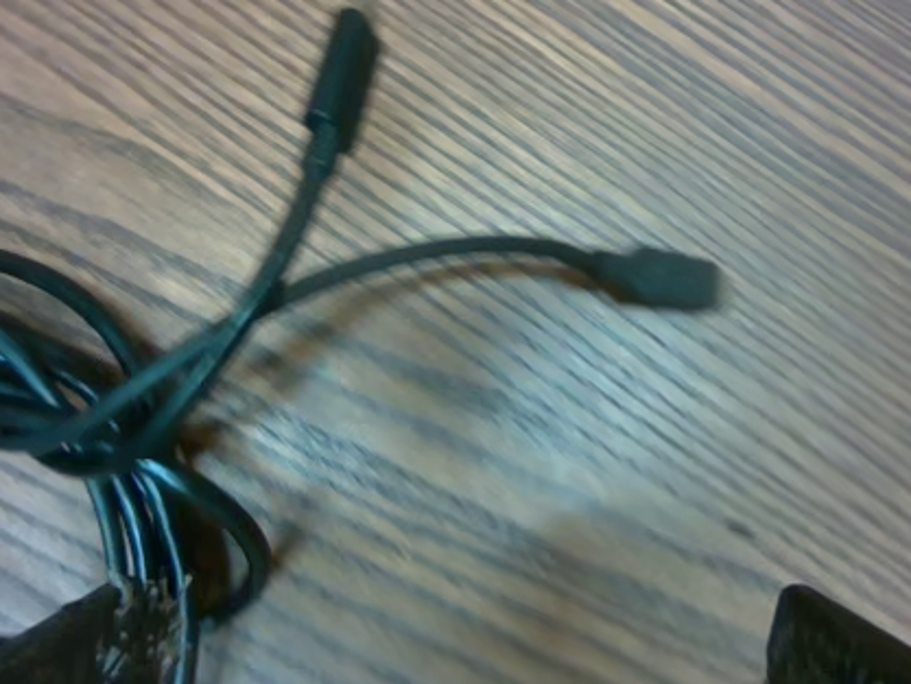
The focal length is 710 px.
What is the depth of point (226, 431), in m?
0.161
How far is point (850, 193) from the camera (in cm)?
17.4
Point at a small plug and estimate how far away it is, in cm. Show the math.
Position in the image: (658, 278)
Opposite edges: (593, 268), (718, 289)
Span in pixels = sqrt((718 - 593)**2 + (289 - 268)**2) = 127 px
Physical span ~ 3.1 cm
Depth = focal length * physical span / span in pixels = 710 * 3.1 / 127 = 17.3 cm
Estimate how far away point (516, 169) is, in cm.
17.0
